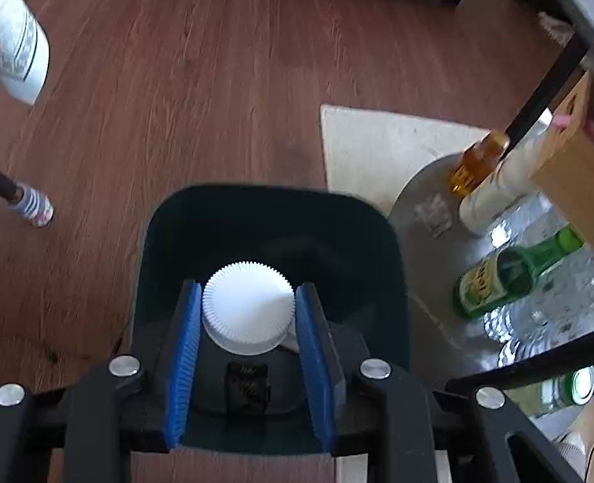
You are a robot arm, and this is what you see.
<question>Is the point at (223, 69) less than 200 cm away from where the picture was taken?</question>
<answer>Yes</answer>
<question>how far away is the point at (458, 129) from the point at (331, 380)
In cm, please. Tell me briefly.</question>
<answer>I get 84.2 cm.</answer>
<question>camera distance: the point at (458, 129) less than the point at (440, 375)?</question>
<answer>No</answer>
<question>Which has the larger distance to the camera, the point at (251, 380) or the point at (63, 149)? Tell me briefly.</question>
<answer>That would be the point at (63, 149).</answer>
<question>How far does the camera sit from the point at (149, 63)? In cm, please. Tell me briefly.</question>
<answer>Looks like 72.1 cm.</answer>
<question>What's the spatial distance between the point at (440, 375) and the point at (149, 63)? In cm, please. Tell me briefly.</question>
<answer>approx 78.0 cm</answer>
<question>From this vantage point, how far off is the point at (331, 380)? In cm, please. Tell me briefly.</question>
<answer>About 8.1 cm from the camera.</answer>
